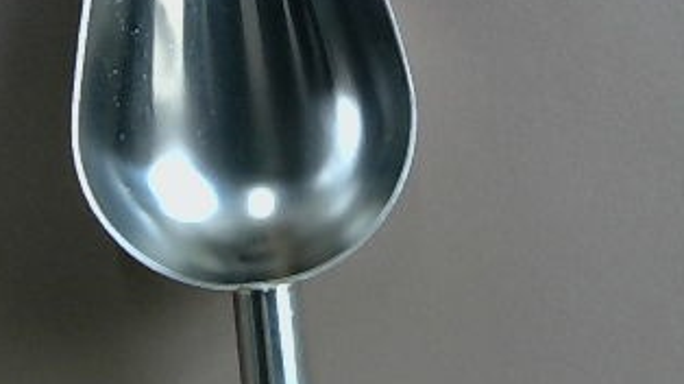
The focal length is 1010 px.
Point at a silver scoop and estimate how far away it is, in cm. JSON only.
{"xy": [242, 81], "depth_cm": 29.6}
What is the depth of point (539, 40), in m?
0.33
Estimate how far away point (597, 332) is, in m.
0.32
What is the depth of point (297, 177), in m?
0.29
